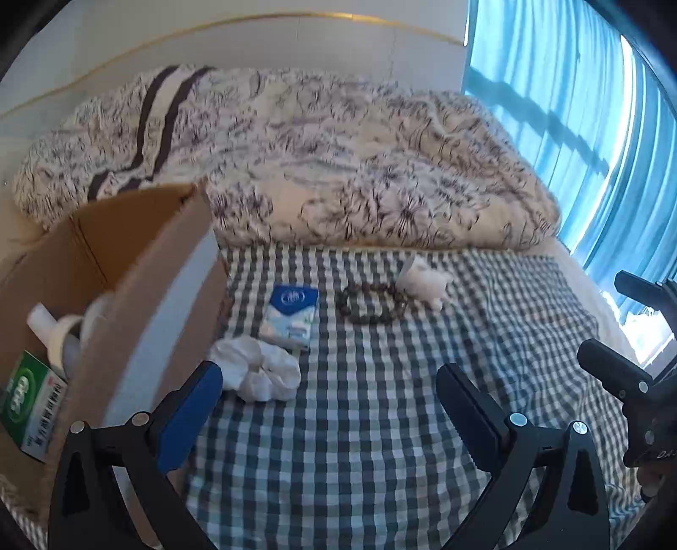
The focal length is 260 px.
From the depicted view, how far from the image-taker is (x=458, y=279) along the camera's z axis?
0.35 m

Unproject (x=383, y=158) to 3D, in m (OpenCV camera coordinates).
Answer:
(0.103, -0.242, 0.427)

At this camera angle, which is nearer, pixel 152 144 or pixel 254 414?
pixel 254 414

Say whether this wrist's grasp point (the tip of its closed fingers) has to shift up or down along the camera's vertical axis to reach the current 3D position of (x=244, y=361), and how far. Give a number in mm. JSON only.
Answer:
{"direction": "down", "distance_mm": 26}

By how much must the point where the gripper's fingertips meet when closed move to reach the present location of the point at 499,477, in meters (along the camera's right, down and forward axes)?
(0.043, 0.011, -0.089)

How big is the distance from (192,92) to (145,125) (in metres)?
0.15

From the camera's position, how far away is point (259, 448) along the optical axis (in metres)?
0.18

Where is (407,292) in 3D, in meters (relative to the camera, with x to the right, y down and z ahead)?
(0.102, 0.003, 0.325)

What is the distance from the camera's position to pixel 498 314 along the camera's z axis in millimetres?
304

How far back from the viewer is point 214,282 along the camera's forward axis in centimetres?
23.0

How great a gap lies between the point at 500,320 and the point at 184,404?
0.36 m

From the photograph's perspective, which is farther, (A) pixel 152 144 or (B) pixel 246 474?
(A) pixel 152 144

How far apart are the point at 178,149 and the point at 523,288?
0.76 meters

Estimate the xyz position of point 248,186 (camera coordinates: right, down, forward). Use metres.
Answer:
(-0.122, -0.160, 0.367)

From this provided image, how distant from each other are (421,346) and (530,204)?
371mm

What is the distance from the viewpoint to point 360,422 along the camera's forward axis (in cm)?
21.0

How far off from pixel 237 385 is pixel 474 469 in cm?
22.3

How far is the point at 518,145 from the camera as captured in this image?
3.266 ft

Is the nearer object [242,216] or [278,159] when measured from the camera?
[242,216]

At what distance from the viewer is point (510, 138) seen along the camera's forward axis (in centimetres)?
58.5

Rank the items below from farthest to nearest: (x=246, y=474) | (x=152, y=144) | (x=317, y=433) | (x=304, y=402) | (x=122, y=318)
(x=152, y=144), (x=304, y=402), (x=317, y=433), (x=246, y=474), (x=122, y=318)

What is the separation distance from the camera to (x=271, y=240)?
367 mm

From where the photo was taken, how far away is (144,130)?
45.2cm

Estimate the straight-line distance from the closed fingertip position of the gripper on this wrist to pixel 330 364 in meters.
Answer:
0.13

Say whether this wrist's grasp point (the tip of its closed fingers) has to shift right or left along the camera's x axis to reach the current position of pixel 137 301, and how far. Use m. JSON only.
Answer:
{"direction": "left", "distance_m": 0.105}

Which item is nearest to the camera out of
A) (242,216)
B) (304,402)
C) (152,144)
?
(304,402)

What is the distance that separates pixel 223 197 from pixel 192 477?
36.1cm
